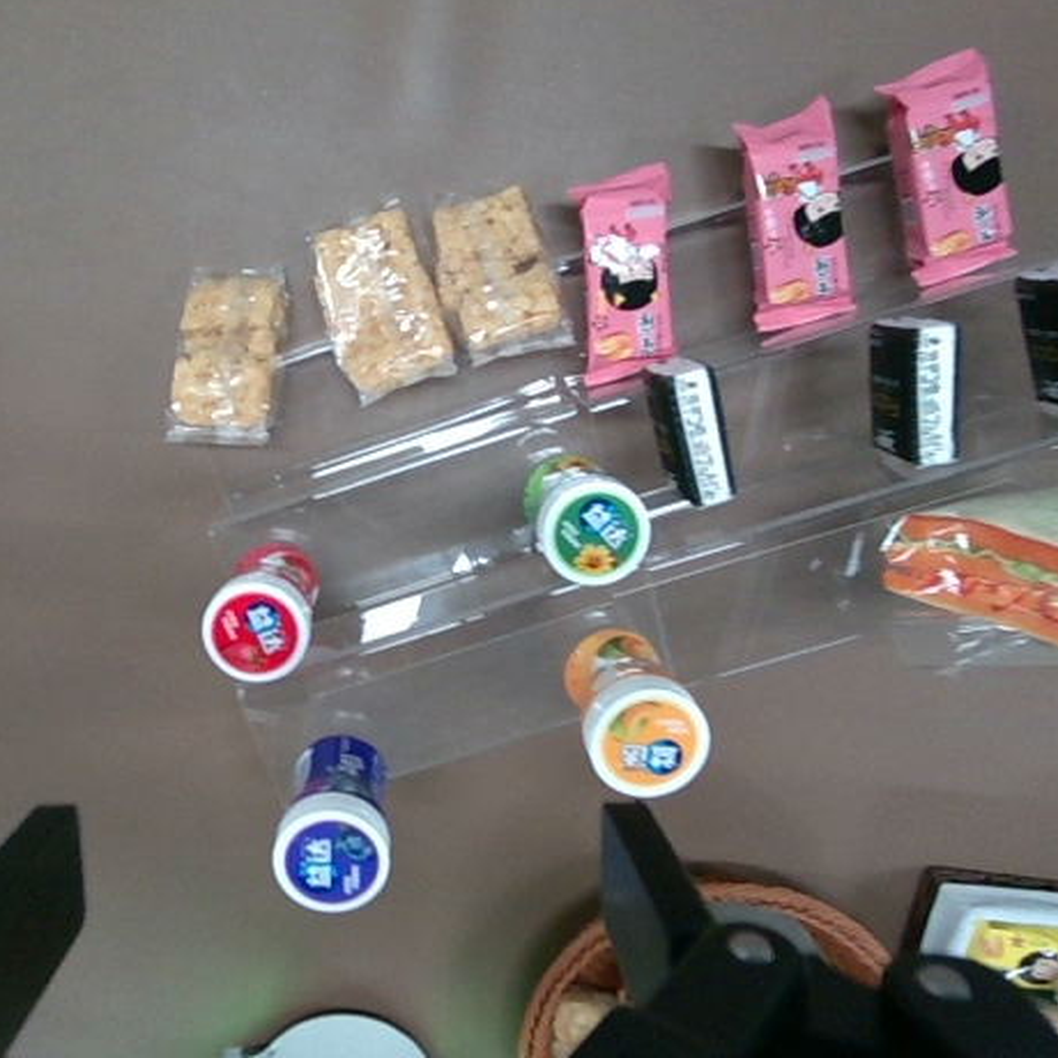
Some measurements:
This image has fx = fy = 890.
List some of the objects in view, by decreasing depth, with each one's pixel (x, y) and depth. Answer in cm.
- brown wicker basket: [589, 960]; 64.8 cm
- packaged rice cracker: [233, 327]; 55.5 cm
- packaged rice cracker: [387, 330]; 54.9 cm
- packaged rice cracker: [497, 286]; 54.1 cm
- pink snack packet: [624, 217]; 51.1 cm
- pink snack packet: [792, 166]; 50.4 cm
- pink snack packet: [944, 123]; 50.1 cm
- small bottle with white cap: [594, 530]; 44.7 cm
- small bottle with white cap: [332, 847]; 41.4 cm

